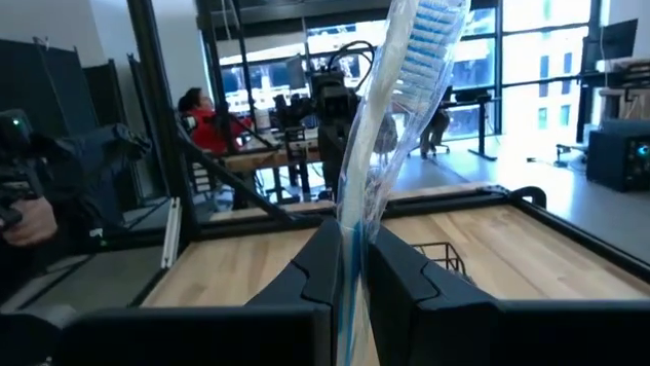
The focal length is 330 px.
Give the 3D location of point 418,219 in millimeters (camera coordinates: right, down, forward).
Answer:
(203, 79, 728)

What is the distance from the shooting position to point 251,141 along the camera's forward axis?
2.12 metres

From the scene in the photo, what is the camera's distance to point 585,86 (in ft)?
11.45

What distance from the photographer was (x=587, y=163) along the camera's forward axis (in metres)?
3.03

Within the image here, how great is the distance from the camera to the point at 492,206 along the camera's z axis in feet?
2.45

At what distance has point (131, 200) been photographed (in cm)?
328.3

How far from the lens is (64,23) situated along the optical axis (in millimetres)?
2843

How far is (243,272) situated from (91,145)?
1.609 feet

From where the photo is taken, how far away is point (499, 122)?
4.51 meters

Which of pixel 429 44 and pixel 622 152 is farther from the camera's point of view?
pixel 622 152

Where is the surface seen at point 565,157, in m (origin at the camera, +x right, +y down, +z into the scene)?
(2.558, -0.268, 3.536)

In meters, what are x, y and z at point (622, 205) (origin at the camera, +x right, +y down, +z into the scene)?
(2.209, 0.164, 2.466)

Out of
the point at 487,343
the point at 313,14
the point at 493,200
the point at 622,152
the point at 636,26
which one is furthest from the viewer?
the point at 313,14

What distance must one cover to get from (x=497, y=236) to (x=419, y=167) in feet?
11.59

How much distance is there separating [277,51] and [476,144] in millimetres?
2857

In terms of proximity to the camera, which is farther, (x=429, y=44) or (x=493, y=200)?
(x=493, y=200)

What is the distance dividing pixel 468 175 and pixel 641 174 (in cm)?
133.7

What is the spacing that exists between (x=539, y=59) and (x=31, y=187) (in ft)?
17.07

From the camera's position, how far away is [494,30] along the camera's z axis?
167.52 inches

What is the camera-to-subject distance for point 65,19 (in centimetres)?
285.3

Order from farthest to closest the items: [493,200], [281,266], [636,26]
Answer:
1. [636,26]
2. [493,200]
3. [281,266]

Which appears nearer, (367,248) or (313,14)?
(367,248)

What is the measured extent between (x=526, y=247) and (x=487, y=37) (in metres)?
4.57
